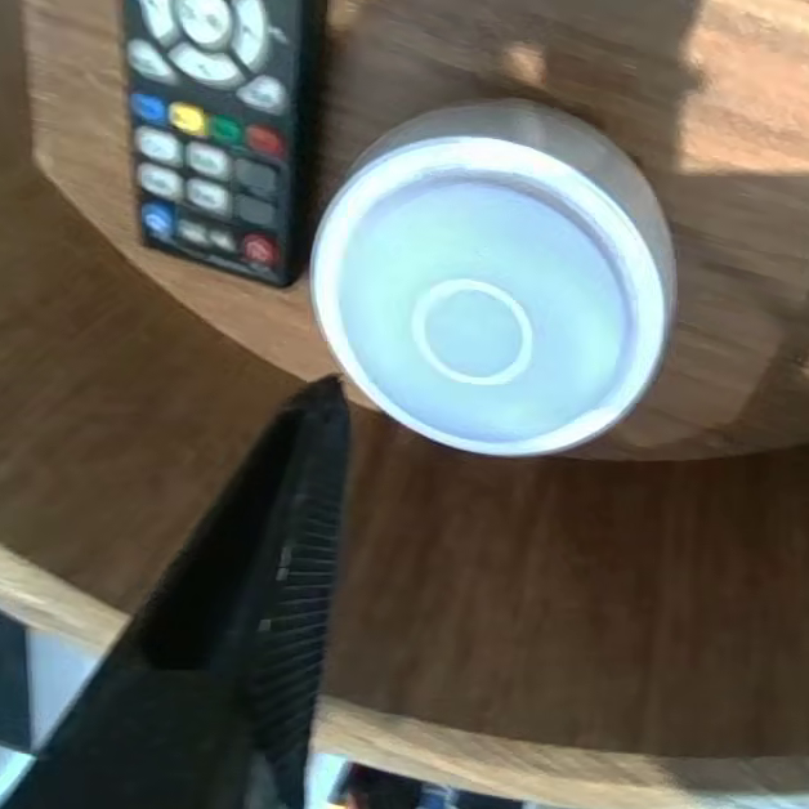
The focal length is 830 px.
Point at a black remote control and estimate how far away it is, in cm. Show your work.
Pixel: (209, 97)
Edge pixels: (129, 108), (313, 108)
Apparent span = 313 - 129 = 184 px
True span: about 5.1 cm
Depth = focal length * true span / apparent span = 830 * 5.1 / 184 = 23.0 cm
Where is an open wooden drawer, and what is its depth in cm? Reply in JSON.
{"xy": [550, 649], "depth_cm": 21.3}
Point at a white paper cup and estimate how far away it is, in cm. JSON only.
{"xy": [492, 302], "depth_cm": 17.9}
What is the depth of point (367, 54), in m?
0.218
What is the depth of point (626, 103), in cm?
20.9
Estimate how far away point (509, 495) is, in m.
0.256
